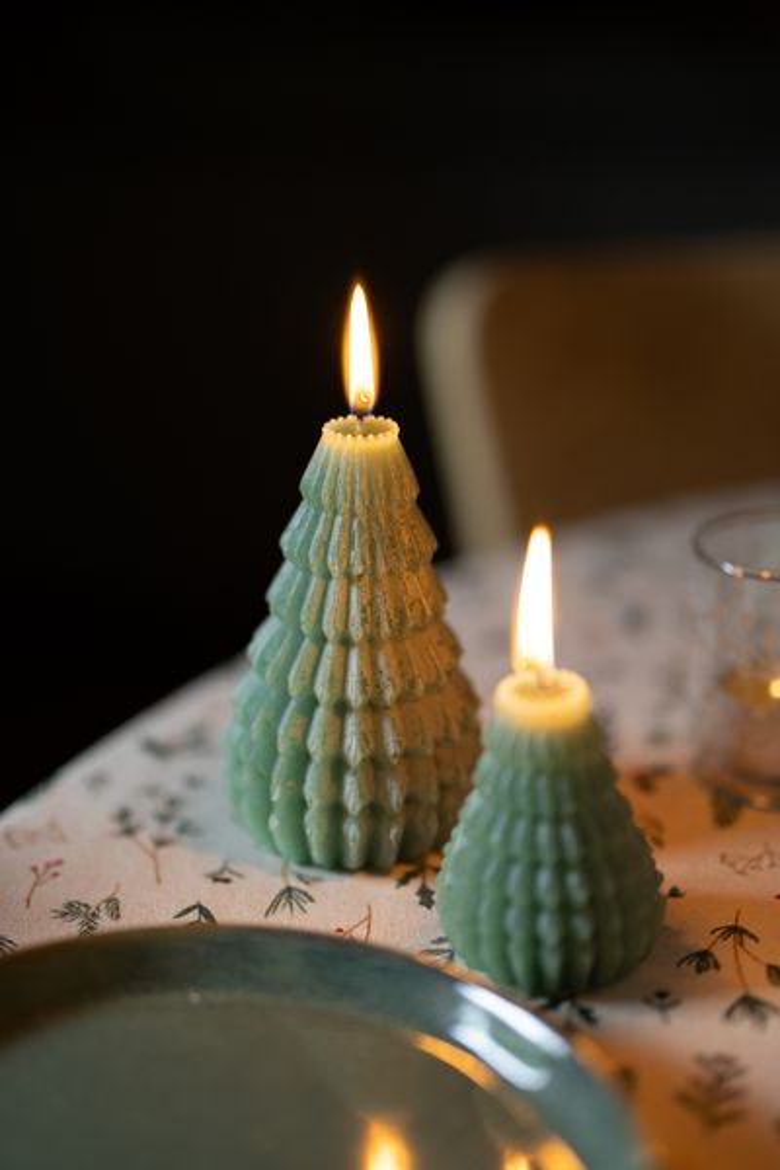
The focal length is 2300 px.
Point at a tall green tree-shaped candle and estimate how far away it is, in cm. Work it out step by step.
Pixel: (351, 662)
Endpoints: (346, 866), (357, 287)
Size in pixels = sqrt((357 - 346)^2 + (866 - 287)^2) = 579 px
True size: about 13.8 cm
Distance = focal length * true size / size in pixels = 2300 * 13.8 / 579 = 54.8 cm
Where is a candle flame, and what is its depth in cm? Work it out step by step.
Pixel: (535, 607)
Endpoints: (531, 667), (539, 525)
Size in pixels = sqrt((539 - 531)^2 + (667 - 525)^2) = 142 px
True size: about 3.1 cm
Distance = focal length * true size / size in pixels = 2300 * 3.1 / 142 = 50.2 cm
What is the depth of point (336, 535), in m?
0.536
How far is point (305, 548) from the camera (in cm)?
54.2
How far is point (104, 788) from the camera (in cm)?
61.1
